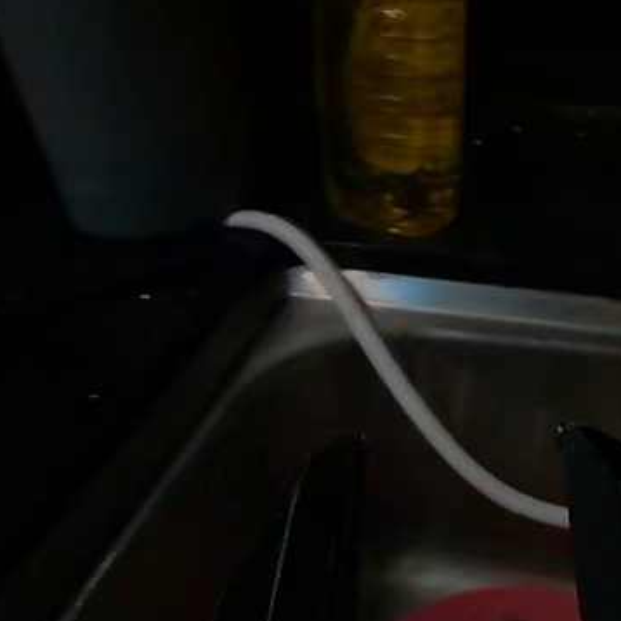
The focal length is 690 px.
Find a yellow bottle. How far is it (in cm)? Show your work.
Pixel: (394, 68)
Edges: (322, 85), (464, 88)
Apparent span = sqrt((464 - 322)^2 + (88 - 85)^2) = 142 px
Real span ≈ 7.7 cm
Distance = focal length * real span / apparent span = 690 * 7.7 / 142 = 37.4 cm
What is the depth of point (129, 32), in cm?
31.9
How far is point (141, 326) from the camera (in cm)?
32.0
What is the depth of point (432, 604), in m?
0.42
